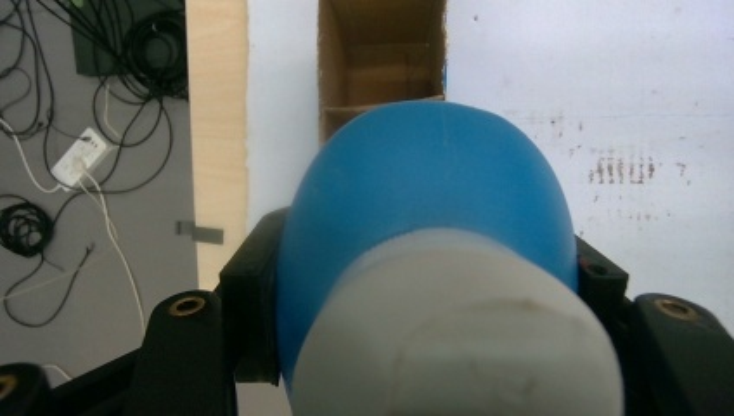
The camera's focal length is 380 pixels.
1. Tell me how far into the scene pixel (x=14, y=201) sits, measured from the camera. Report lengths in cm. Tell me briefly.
Along the camera's viewing axis, pixel (x=14, y=201) is 128.7cm out.
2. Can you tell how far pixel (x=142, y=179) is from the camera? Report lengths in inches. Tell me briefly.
The estimated depth of pixel (x=142, y=179) from the camera is 48.2in.
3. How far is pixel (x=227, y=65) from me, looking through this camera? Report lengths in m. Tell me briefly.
Measured from the camera, pixel (x=227, y=65) is 0.455m away.
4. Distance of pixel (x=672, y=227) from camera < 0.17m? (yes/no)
no
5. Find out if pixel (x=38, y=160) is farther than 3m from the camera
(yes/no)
no
